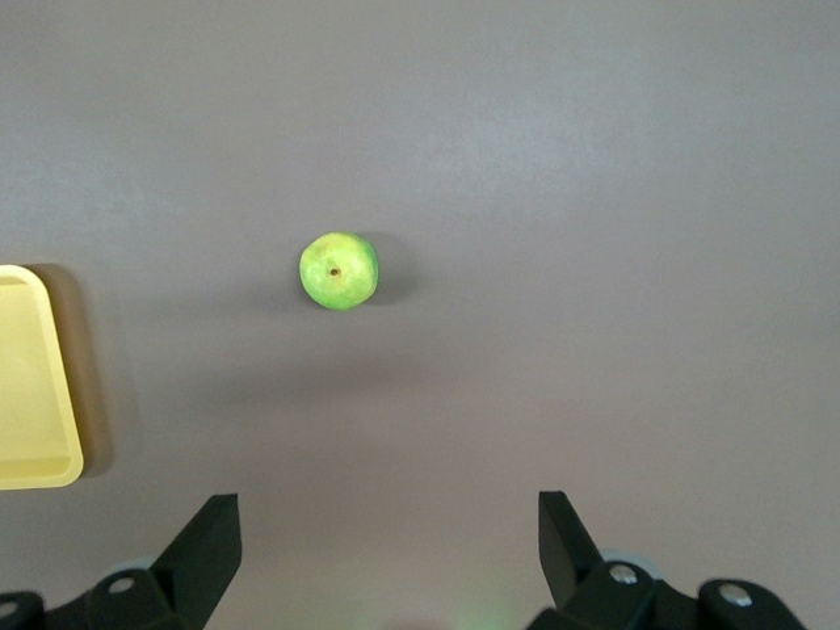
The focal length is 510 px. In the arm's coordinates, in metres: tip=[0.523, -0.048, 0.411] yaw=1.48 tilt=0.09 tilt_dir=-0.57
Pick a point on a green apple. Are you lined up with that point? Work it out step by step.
Green apple: at (339, 265)
Where the gripper would land: (425, 297)
Gap right in the picture ≈ -0.082 m
Gap up in the picture ≈ 0.043 m
Picture right, in the arm's axes = (cos(yaw), sin(yaw)) = (cos(1.48), sin(1.48)) = (0.091, 0.996)
Picture up, in the arm's axes = (-sin(yaw), cos(yaw)) = (-0.996, 0.091)
Move = gap right × picture right + gap up × picture up = -0.082 × (0.091, 0.996) + 0.043 × (-0.996, 0.091) = (-0.050, -0.078) m
Goal = tip + move = (0.523, -0.048) + (-0.050, -0.078) = (0.473, -0.126) m
Length of the move = √((-0.050)² + (-0.078)²) = 0.093 m
Lined up (within 0.02 m)? 0.093 ≥ 0.02, so no
